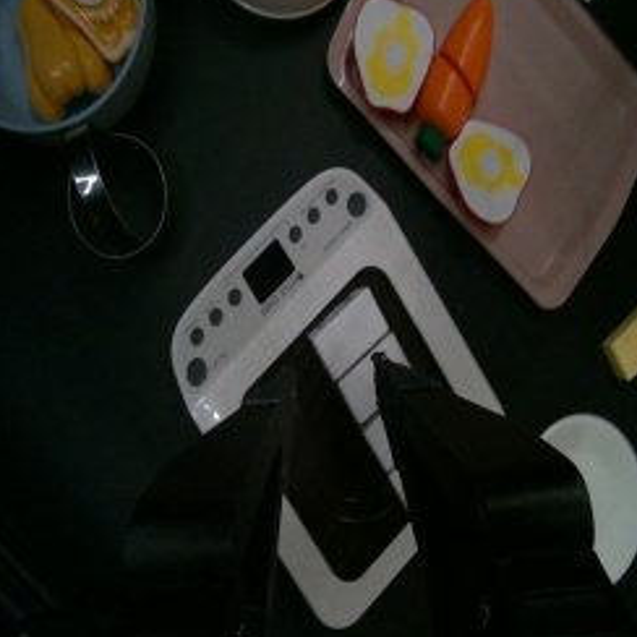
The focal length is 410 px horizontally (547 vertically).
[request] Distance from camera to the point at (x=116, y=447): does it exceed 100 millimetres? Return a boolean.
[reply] True
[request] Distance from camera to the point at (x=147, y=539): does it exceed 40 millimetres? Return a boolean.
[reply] True
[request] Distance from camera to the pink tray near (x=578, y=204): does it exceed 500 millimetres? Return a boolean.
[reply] False
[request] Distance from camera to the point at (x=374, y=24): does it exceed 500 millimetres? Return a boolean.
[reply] False
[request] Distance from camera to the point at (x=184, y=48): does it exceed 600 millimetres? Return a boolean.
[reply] False
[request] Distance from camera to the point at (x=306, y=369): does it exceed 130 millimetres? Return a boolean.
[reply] True
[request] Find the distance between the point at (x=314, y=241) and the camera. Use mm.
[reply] Around 249 millimetres.
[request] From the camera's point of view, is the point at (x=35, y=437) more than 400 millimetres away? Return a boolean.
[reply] False
